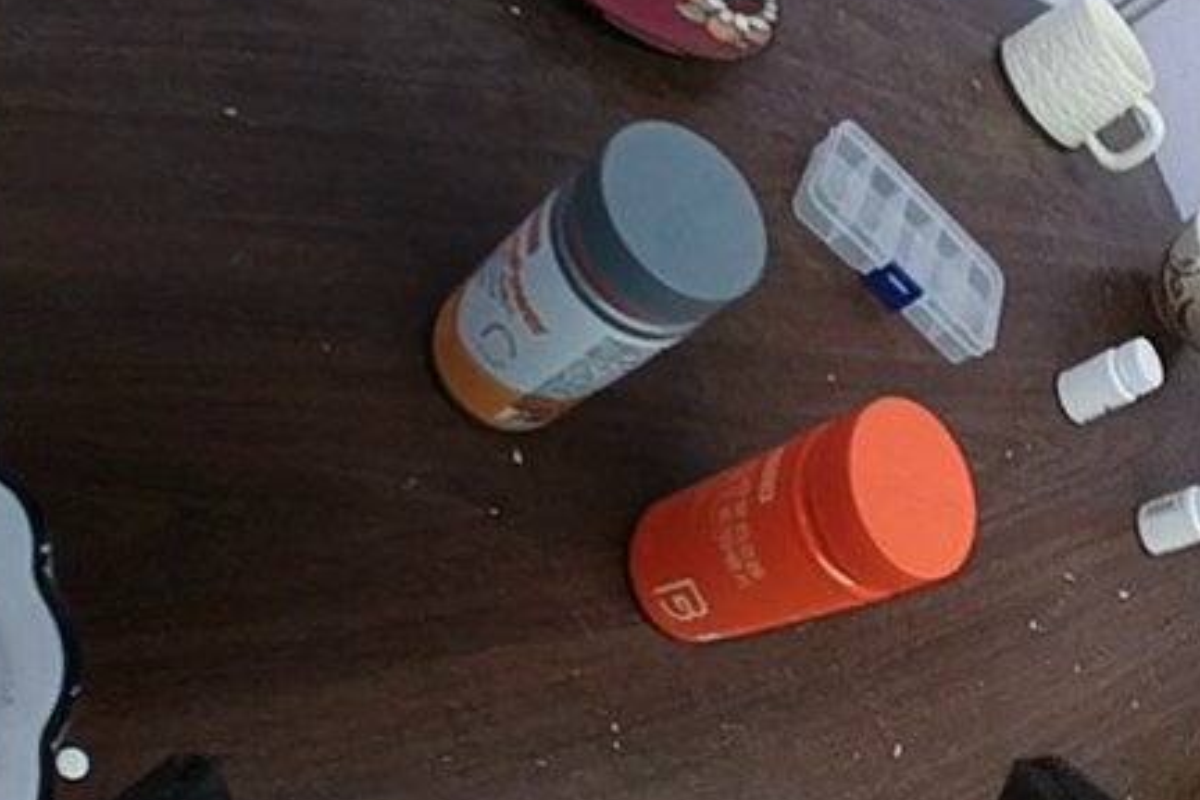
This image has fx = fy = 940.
If the orange bottle at x=856, y=512 is struck on the side facing away from the grey cap at x=668, y=215, which way does it get knocked from the camera's view, right or left?

Left

Counting pixel columns from the left edge, does the orange bottle at x=856, y=512 come before the middle column?

No

